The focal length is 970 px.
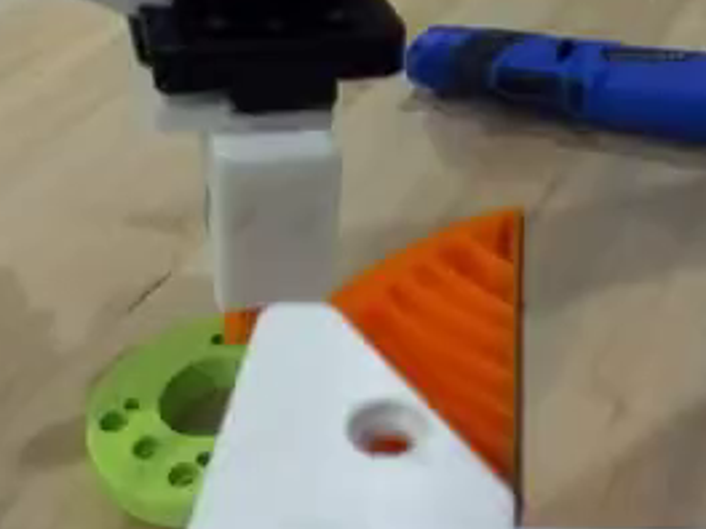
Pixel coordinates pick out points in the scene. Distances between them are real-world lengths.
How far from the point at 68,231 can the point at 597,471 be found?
27.7cm

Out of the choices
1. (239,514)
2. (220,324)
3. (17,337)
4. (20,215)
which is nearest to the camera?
(239,514)

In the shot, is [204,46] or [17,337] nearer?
[204,46]

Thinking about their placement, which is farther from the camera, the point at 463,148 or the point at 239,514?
the point at 463,148

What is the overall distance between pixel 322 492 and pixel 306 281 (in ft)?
0.605

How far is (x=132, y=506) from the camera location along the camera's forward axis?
349 millimetres

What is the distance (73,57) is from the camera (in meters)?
0.619

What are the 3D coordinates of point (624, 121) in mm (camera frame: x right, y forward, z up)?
(138, 480, 73)

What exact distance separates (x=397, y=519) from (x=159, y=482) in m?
0.256

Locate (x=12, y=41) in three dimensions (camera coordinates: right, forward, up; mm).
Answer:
(-211, 643, 141)

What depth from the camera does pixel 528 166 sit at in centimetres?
48.1

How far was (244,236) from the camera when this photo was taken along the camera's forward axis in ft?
0.891

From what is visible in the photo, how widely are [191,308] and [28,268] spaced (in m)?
0.085

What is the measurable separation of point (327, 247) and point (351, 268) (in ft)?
0.520

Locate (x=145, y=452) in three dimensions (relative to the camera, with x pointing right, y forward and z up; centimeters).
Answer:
(-7.0, 35.8, -6.4)

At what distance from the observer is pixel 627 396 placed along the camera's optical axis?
364 mm

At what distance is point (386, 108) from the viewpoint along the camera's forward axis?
53.7 cm

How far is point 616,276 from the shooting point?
1.359 feet

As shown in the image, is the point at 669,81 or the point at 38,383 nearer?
the point at 38,383

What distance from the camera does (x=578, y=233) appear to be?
43.9cm

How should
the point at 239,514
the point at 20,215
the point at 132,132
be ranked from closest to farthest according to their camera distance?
the point at 239,514 < the point at 20,215 < the point at 132,132

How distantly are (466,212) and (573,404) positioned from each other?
0.418 ft

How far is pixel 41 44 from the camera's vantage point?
2.086 ft
